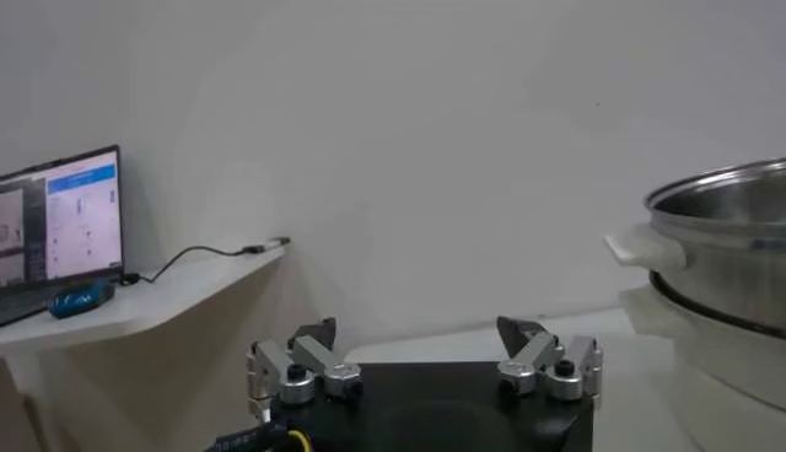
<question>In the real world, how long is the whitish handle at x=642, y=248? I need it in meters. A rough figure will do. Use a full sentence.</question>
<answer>Along its longest axis, the whitish handle at x=642, y=248 measures 0.07 meters.</answer>
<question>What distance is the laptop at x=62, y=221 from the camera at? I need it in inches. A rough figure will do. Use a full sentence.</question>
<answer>The distance between the lens and the laptop at x=62, y=221 is 30 inches.</answer>
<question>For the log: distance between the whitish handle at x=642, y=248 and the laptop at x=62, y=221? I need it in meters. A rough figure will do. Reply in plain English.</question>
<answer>Straight-line distance, the whitish handle at x=642, y=248 to the laptop at x=62, y=221: 0.94 meters.</answer>
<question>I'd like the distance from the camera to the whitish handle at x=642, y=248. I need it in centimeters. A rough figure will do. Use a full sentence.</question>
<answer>The whitish handle at x=642, y=248 sits 33 centimeters from the camera.</answer>
